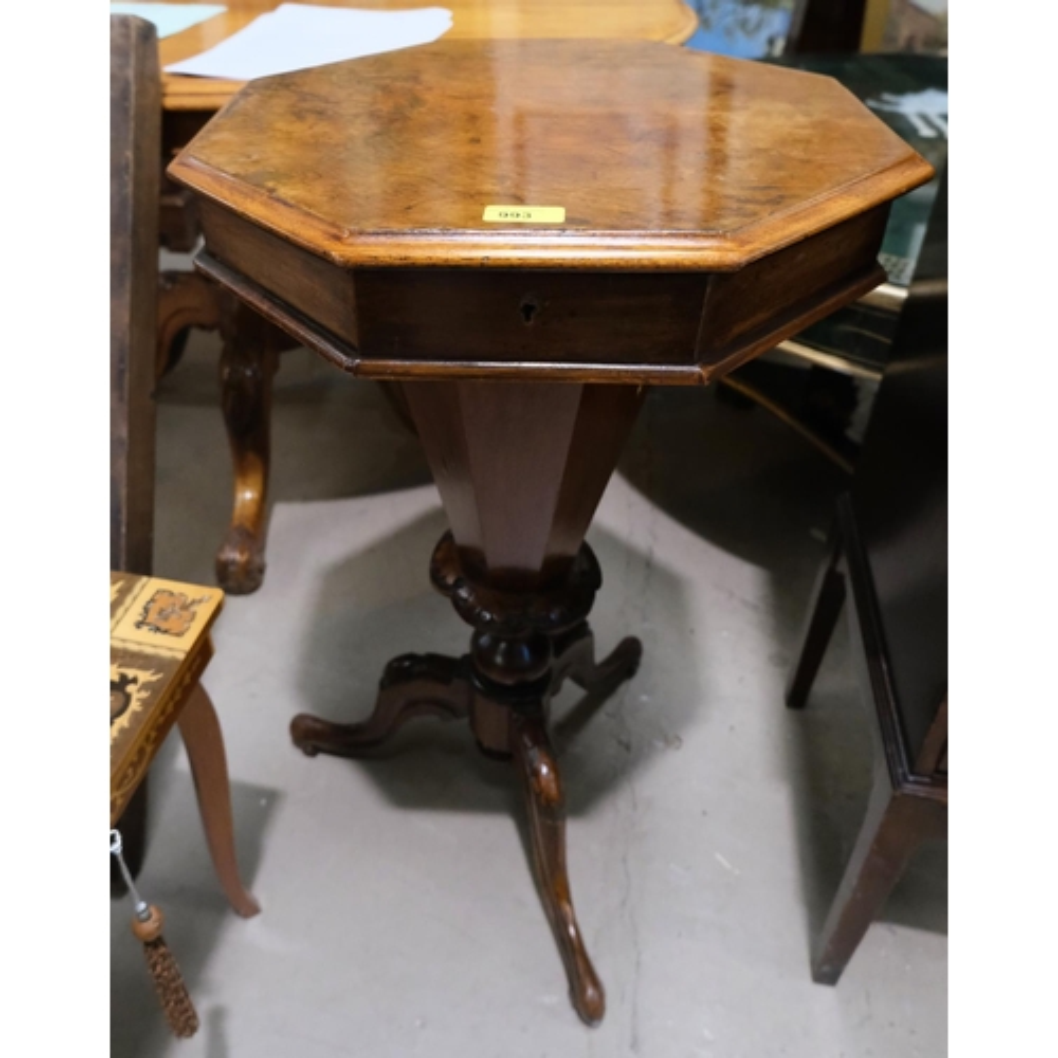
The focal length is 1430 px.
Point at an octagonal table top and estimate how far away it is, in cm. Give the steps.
Pixel: (551, 155)
Edges: (176, 161), (925, 161)
Span in the image = 925 - 176 = 749 px
True span ≈ 46.5 cm
Depth = focal length · true span / span in the image = 1430 · 46.5 / 749 = 88.8 cm
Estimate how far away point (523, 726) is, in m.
1.194
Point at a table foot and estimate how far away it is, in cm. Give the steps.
Pixel: (392, 707)
Edges: (299, 748), (468, 671)
Span in the image = √((468 - 299)² + (748 - 671)²) = 186 px
True span ≈ 16.5 cm
Depth = focal length · true span / span in the image = 1430 · 16.5 / 186 = 126.9 cm
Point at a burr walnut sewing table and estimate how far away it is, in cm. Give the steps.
Pixel: (534, 312)
Edges: (576, 1006), (585, 41)
Span in the image = √((585 - 576)² + (1006 - 41)²) = 965 px
True span ≈ 59.8 cm
Depth = focal length · true span / span in the image = 1430 · 59.8 / 965 = 88.6 cm
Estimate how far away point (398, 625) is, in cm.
151.8
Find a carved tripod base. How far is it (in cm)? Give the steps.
Pixel: (511, 741)
Edges: (434, 657), (604, 1012)
Span in the image = √((604 - 434)² + (1012 - 657)²) = 394 px
True span ≈ 34.4 cm
Depth = focal length · true span / span in the image = 1430 · 34.4 / 394 = 124.9 cm
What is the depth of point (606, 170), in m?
0.870
